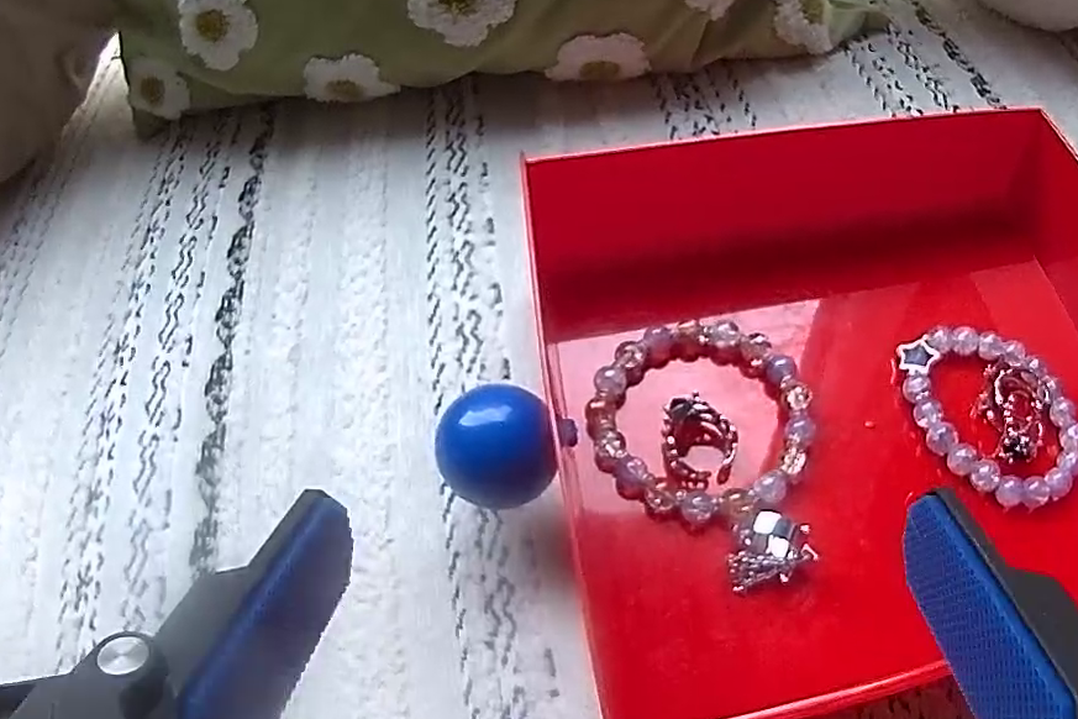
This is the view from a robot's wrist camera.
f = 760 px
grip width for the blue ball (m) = 0.031
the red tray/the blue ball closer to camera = blue ball
